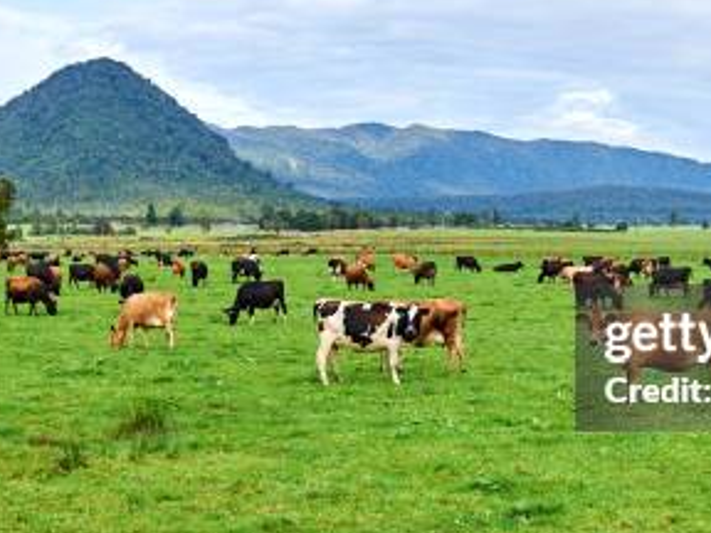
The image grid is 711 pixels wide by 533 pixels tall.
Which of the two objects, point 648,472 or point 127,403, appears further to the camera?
point 127,403

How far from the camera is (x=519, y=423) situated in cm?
1923

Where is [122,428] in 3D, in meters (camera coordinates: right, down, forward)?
(-3.60, 2.51, 18.79)

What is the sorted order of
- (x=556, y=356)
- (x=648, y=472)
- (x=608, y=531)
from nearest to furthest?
(x=608, y=531) → (x=648, y=472) → (x=556, y=356)

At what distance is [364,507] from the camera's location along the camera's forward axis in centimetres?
1389

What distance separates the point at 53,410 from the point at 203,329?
1448 cm

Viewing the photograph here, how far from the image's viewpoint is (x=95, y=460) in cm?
1669

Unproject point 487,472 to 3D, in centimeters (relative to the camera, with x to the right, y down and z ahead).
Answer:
(172, 269, 1546)

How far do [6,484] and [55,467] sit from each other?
40.3 inches

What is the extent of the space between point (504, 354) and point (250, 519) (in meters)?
15.9

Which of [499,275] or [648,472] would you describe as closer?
[648,472]

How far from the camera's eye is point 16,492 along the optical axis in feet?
49.0

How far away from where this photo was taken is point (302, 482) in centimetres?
1513

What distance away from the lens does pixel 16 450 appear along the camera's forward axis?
17.4 meters

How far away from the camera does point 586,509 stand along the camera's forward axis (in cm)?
1357

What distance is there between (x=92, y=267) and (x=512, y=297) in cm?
2046

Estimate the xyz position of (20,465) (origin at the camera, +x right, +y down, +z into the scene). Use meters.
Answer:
(-4.53, 2.70, 16.57)

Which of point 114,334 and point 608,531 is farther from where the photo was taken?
point 114,334

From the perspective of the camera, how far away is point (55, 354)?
28.5 m

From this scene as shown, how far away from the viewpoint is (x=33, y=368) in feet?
84.3

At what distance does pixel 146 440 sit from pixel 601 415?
24.9 feet

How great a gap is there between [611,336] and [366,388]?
4.98 metres

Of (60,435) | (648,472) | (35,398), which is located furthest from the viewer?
(35,398)
